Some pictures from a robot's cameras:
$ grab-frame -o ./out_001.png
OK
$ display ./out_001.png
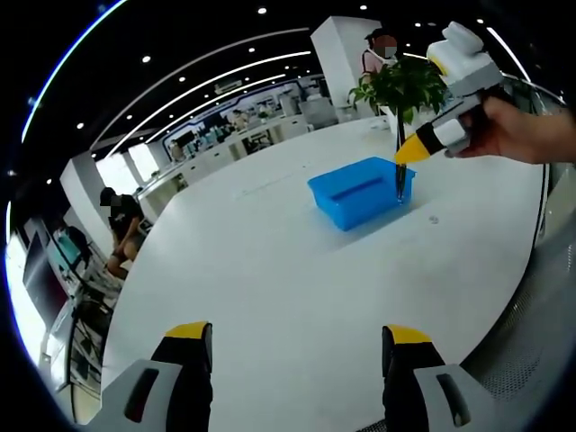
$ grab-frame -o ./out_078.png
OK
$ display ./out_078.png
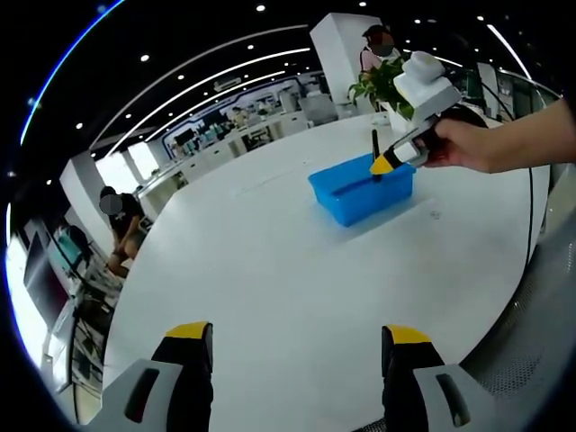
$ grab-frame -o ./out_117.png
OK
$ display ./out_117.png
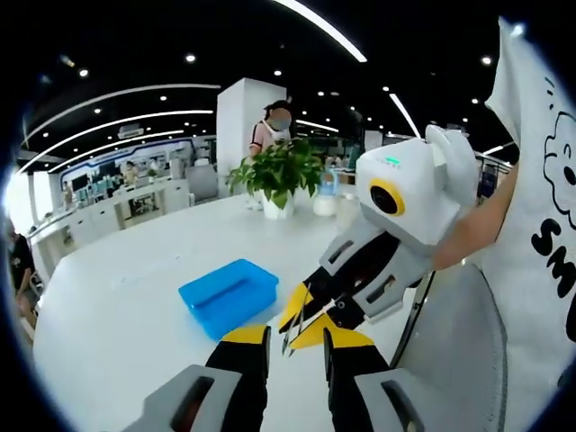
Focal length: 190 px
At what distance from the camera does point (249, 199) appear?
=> 112.5 cm
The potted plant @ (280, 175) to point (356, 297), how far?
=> 57.3 cm
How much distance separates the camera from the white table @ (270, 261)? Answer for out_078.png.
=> 29.0 cm
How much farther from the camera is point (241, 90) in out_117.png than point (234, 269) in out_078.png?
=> 195.6 cm
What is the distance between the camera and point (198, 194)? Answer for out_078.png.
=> 70.0 cm
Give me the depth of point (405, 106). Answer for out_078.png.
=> 47.4 cm
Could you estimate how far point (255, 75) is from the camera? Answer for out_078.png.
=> 370.8 cm
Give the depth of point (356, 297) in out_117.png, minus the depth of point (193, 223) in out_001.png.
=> -38.8 cm
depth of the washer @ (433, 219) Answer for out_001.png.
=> 25.4 cm
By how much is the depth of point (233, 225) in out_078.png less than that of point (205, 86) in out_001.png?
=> 290.3 cm
